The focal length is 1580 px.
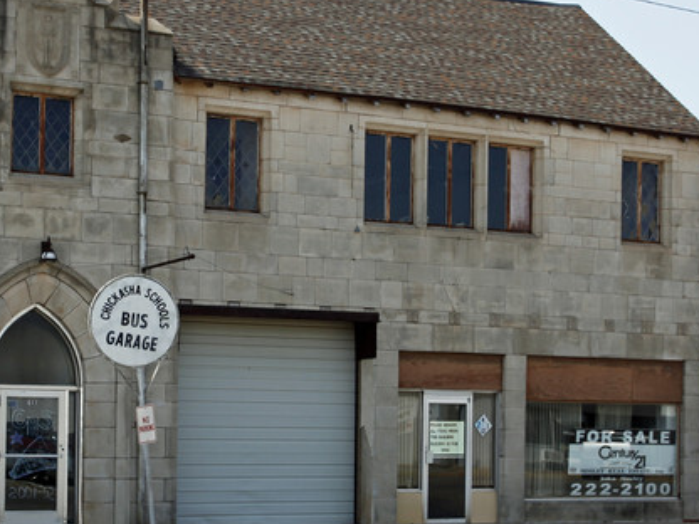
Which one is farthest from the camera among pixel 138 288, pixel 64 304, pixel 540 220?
pixel 540 220

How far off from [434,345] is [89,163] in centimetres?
662

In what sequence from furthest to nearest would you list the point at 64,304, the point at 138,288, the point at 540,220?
the point at 540,220, the point at 64,304, the point at 138,288

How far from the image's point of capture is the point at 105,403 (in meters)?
22.8

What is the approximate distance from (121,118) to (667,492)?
1216cm

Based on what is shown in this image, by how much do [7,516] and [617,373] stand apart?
36.7ft

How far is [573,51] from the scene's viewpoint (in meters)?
30.1

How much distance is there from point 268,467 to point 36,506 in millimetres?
3881

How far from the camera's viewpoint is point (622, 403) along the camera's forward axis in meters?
28.0

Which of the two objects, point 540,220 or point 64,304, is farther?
point 540,220

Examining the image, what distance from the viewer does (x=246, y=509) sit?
80.3ft

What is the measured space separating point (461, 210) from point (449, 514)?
16.6ft

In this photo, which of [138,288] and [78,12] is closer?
[138,288]

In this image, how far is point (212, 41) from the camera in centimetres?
2487

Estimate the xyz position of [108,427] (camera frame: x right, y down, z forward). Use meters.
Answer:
(-3.50, 2.40, 22.81)

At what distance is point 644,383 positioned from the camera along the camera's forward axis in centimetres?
2817

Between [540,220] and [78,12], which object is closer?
[78,12]

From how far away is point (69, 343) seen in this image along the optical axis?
896 inches

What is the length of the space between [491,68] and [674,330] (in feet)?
18.8

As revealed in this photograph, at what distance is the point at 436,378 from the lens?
26.0 m

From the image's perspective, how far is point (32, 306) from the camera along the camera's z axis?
22.4 m

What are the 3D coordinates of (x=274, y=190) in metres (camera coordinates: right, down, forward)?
(-1.17, -1.12, 24.59)

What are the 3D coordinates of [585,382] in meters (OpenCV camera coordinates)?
(4.09, 2.08, 27.52)
